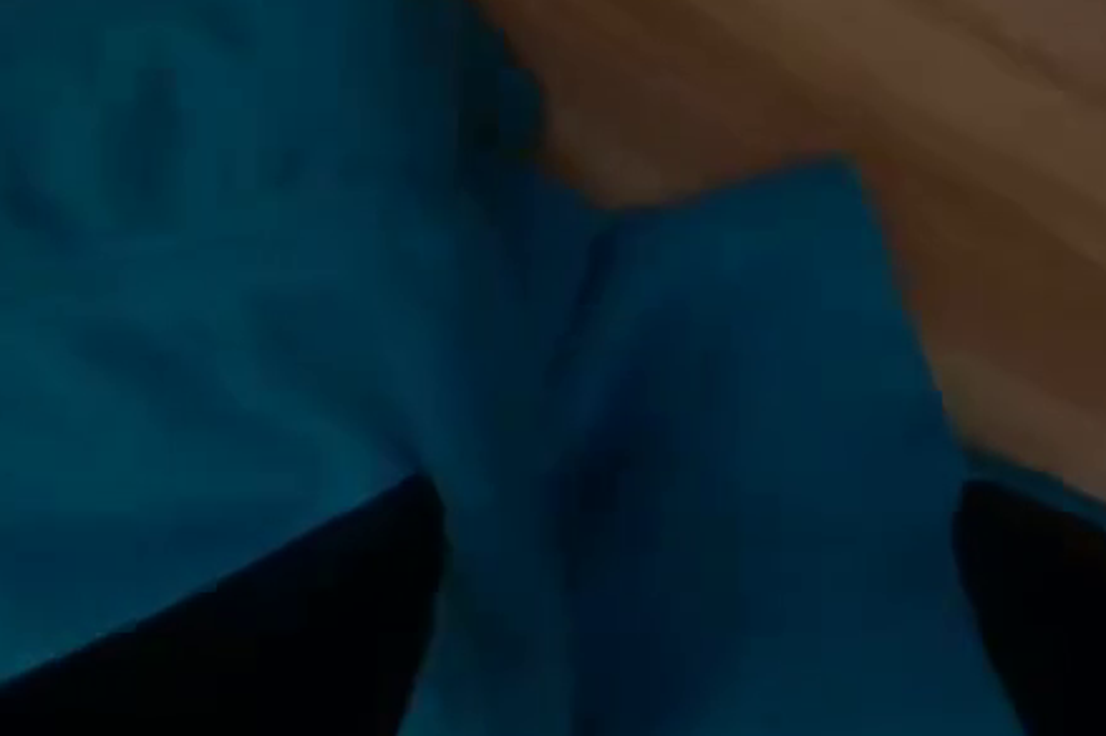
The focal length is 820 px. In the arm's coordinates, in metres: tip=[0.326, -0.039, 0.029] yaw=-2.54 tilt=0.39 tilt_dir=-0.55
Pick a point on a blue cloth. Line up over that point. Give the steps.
Blue cloth: at (694, 487)
Going straight down, the gripper lands at: (718, 467)
Error right in the picture ≈ -0.004 m
Error up in the picture ≈ -0.003 m
Picture right, in the arm's axes = (cos(yaw), sin(yaw)) = (cos(-2.54), sin(-2.54)) = (-0.824, -0.566)
Picture up, in the arm's axes = (-sin(yaw), cos(yaw)) = (0.566, -0.824)
Move = error right × picture right + error up × picture up = -0.004 × (-0.824, -0.566) + (-0.003) × (0.566, -0.824) = (0.002, 0.005) m
Goal = tip + move = (0.326, -0.039) + (0.002, 0.005) = (0.328, -0.034) m
Length of the move = √(0.002² + 0.005²) = 0.005 m
Already lined up (within 0.02 m)? 0.005 < 0.02, so yes
